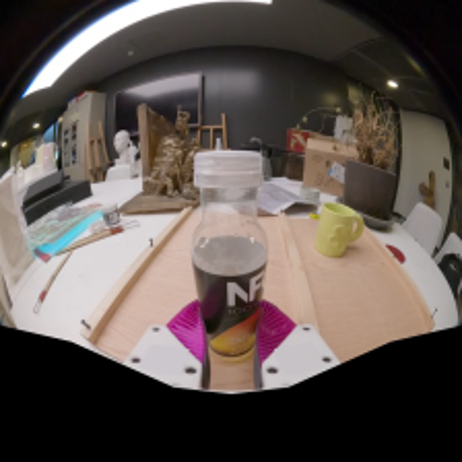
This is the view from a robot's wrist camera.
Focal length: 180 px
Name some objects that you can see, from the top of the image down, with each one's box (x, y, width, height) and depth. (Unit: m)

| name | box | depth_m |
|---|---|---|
| black television | [116, 72, 86, 64] | 1.925 |
| brown sculpture | [120, 105, 80, 107] | 0.627 |
| cardboard box | [303, 136, 54, 60] | 0.747 |
| dark plant pot | [342, 159, 54, 62] | 0.447 |
| white chair | [105, 165, 27, 17] | 1.636 |
| white paper sheet | [258, 184, 60, 30] | 0.645 |
| wooden board | [120, 194, 78, 20] | 0.540 |
| yellow-green mug | [316, 202, 47, 56] | 0.302 |
| wooden board | [87, 210, 346, 180] | 0.219 |
| paintbrush | [56, 221, 82, 35] | 0.420 |

